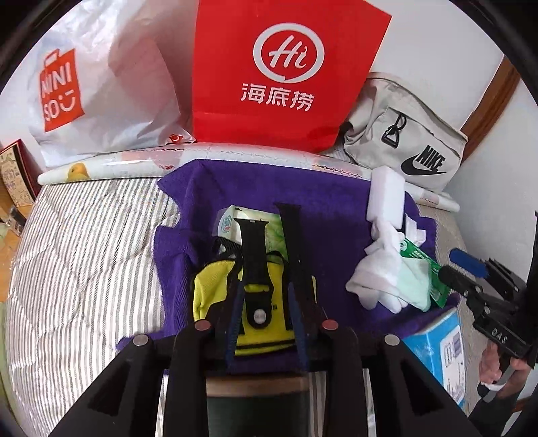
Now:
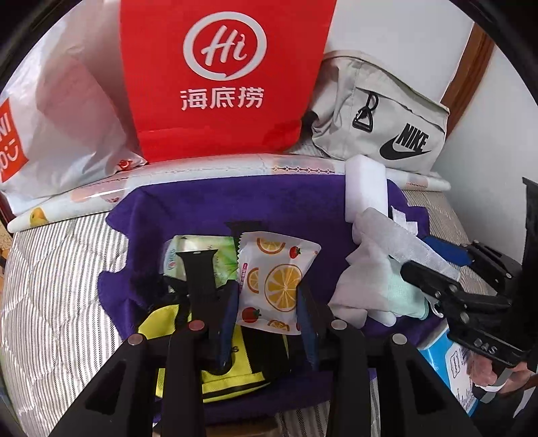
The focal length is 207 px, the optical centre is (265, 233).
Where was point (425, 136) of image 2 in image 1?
[442, 159]
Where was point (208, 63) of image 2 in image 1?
[273, 65]
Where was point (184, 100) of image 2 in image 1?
[244, 92]
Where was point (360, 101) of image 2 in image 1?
[391, 120]
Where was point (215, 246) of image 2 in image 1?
[265, 219]
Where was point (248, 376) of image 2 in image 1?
[282, 333]
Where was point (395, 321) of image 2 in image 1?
[400, 310]
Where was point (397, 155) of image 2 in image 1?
[416, 171]
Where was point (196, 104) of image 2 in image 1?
[254, 98]
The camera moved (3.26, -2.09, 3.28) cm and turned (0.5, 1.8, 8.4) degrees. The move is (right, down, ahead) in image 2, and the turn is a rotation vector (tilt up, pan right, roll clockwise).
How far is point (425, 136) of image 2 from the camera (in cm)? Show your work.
Match in image 1: (442, 159)
Lens distortion: too large to triangulate
Depth by eye ≈ 26.0 cm
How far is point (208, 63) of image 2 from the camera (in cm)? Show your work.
Match in image 1: (273, 65)
Lens distortion: too large to triangulate
Depth by eye ≈ 15.4 cm
